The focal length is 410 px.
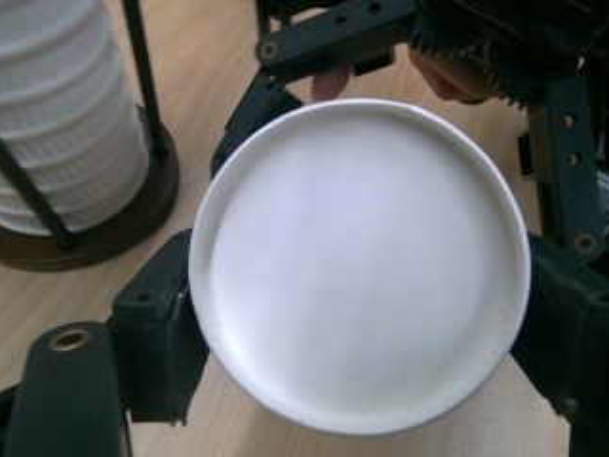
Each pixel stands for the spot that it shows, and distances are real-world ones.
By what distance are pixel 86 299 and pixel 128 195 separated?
51 millimetres

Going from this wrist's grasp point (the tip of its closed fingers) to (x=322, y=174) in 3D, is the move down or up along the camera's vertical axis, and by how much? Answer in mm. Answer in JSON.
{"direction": "up", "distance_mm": 17}

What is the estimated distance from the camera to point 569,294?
0.227 feet

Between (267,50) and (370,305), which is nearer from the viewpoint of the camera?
(370,305)

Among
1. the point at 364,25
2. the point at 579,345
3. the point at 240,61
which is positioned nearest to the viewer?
the point at 579,345

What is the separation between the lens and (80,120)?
0.148m

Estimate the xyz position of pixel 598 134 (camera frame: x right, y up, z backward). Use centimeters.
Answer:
(8.6, 2.8, -11.9)

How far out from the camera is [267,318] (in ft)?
0.238

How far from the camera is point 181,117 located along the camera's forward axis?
251mm

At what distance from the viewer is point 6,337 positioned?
0.566ft

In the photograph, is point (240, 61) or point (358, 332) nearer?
point (358, 332)

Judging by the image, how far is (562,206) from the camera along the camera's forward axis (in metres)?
0.109

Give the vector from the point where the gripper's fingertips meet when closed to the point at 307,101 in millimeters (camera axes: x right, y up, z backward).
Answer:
(-9, 91, -159)

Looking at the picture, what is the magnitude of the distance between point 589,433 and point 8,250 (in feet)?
0.699

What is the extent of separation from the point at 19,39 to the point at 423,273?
0.126 m

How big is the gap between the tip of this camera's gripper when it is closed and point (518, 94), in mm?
67

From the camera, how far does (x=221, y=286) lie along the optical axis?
0.074 m

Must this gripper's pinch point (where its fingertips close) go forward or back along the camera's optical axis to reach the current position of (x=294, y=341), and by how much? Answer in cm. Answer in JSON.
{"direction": "back", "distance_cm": 4.2}

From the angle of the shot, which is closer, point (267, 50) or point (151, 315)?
point (151, 315)

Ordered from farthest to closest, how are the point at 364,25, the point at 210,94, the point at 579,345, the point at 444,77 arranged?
the point at 210,94, the point at 444,77, the point at 364,25, the point at 579,345

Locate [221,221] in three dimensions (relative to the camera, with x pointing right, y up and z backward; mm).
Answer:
(-15, 1, -74)

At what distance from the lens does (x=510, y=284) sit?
0.068 meters

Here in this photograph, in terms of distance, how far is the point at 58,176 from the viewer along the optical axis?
159 millimetres

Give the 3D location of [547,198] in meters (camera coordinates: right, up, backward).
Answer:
(0.069, 0.008, -0.116)

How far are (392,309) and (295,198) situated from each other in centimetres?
2.5

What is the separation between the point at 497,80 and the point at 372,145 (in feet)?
0.222
